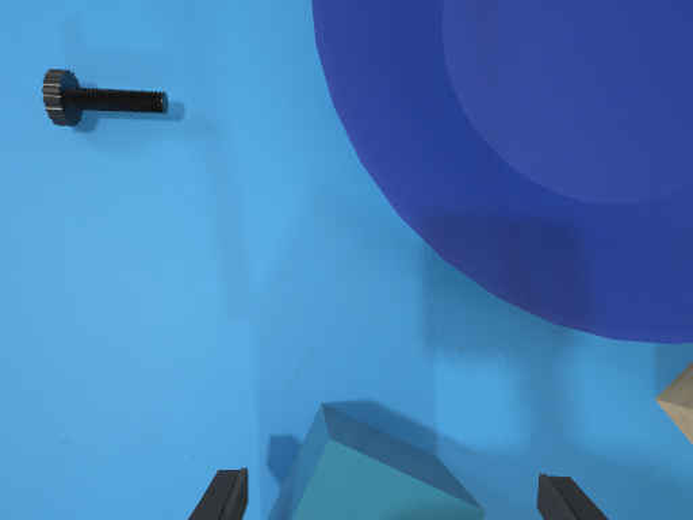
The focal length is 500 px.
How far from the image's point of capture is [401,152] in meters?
0.13

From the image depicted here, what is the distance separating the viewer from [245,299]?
0.462 ft

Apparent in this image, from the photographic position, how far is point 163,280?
139 millimetres

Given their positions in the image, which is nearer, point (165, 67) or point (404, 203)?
point (404, 203)

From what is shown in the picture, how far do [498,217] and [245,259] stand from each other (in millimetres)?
71

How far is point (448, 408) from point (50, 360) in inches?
4.32

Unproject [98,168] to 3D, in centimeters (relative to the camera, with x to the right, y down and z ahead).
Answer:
(-6.9, -2.5, 14.0)

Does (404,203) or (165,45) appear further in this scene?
(165,45)

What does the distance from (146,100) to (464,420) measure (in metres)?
0.12

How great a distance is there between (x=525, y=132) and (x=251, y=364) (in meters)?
0.10

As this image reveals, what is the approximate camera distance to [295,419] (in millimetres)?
139

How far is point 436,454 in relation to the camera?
0.14 metres

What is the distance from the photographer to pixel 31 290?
0.14m

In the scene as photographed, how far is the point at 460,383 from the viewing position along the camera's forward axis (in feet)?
0.47

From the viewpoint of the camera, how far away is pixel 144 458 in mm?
135

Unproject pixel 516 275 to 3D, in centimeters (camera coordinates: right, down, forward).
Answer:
(4.3, 0.4, 12.7)
